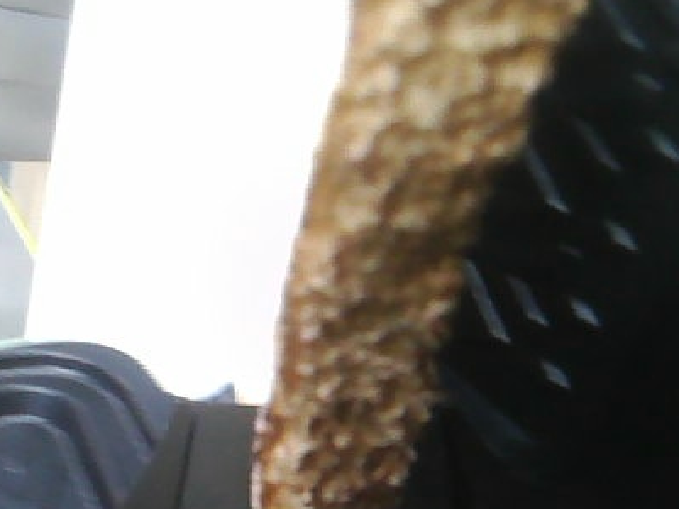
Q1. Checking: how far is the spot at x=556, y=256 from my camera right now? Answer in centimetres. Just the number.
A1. 13.0

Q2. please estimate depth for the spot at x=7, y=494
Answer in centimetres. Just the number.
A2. 15.7

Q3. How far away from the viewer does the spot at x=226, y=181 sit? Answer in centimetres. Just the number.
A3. 31.8

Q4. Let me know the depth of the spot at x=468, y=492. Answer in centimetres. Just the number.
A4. 9.3

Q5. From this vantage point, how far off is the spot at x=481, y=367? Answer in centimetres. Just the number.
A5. 13.9

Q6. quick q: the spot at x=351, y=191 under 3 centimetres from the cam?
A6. no

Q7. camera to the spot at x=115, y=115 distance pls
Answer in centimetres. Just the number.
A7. 41.3

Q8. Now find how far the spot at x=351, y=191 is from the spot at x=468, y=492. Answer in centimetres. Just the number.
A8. 4.5

